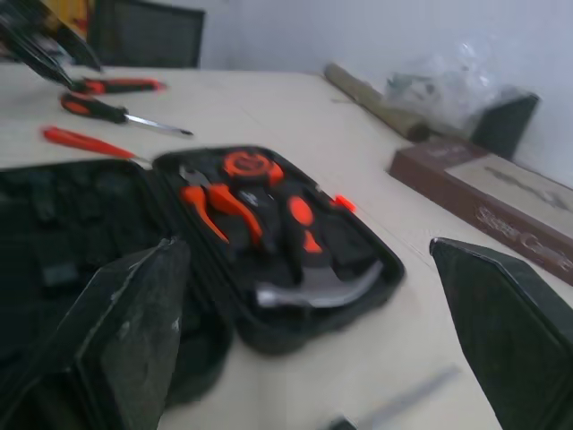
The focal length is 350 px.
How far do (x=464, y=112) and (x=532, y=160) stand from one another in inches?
7.23

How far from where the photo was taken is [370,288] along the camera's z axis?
0.254 meters

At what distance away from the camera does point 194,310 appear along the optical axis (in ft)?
0.733

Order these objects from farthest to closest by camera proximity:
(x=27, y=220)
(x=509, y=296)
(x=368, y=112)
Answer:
(x=368, y=112) > (x=27, y=220) > (x=509, y=296)

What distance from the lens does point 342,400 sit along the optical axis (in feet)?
0.670

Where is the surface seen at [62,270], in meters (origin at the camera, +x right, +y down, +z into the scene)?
(-0.147, 0.036, 0.230)

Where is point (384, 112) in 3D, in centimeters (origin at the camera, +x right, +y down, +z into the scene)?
(18.2, -19.1, 64.4)

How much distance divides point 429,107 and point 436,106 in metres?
0.012

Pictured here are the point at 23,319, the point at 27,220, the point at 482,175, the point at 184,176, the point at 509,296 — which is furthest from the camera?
the point at 482,175

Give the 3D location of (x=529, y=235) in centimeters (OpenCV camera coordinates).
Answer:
(25.2, 1.9, 35.8)

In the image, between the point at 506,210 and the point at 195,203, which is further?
the point at 506,210

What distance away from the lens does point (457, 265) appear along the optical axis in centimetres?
8.4

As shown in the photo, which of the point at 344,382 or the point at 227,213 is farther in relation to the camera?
the point at 227,213

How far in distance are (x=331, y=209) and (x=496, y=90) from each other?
33.2 centimetres

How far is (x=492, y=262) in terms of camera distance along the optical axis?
0.233 ft

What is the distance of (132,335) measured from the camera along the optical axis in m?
0.061

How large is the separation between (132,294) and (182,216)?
0.742 feet

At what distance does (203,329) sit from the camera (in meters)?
0.218

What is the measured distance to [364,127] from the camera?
2.025ft

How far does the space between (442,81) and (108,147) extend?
483 millimetres

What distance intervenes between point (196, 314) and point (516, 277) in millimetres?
192

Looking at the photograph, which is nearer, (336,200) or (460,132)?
(336,200)

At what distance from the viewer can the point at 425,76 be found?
571 millimetres
